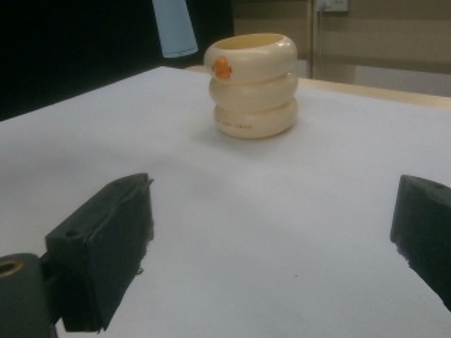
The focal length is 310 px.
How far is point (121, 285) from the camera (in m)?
0.076
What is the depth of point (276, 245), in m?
0.218
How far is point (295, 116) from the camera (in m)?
0.357
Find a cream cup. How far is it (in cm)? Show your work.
Location: (252, 85)
Opposite edges: (209, 86), (296, 86)
Span in pixels = 296 - 209 = 87 px
True span ≈ 9.6 cm
Depth = focal length * true span / span in pixels = 310 * 9.6 / 87 = 34.2 cm
